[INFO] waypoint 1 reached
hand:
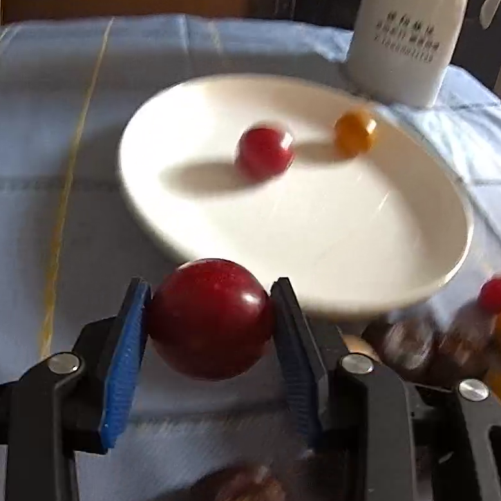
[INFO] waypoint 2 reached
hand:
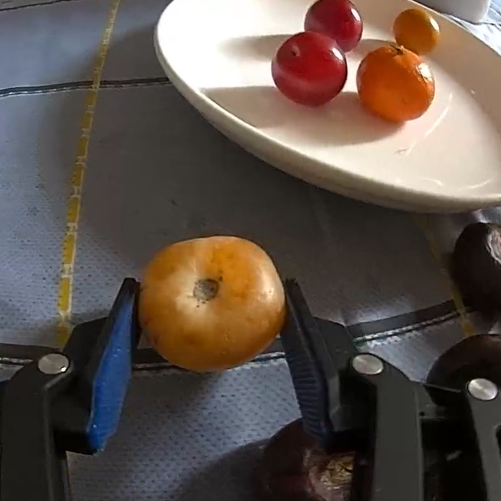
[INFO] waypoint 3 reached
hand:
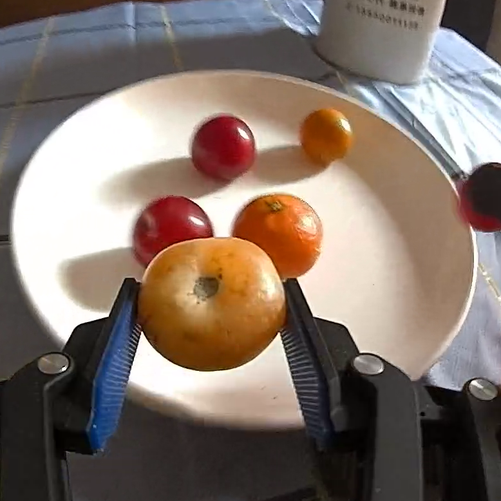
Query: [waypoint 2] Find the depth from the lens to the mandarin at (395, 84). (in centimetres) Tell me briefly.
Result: Its depth is about 18.1 cm.
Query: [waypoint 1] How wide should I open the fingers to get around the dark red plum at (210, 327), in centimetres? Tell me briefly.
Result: Around 3.6 cm across.
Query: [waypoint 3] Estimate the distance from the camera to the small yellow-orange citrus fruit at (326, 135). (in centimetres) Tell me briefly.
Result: I'd estimate 25.0 cm.
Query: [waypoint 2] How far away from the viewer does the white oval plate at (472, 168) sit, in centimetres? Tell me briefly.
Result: Estimated at 18.3 cm.
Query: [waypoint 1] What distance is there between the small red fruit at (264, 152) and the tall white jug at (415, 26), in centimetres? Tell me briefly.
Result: Straight line: 29.4 cm.
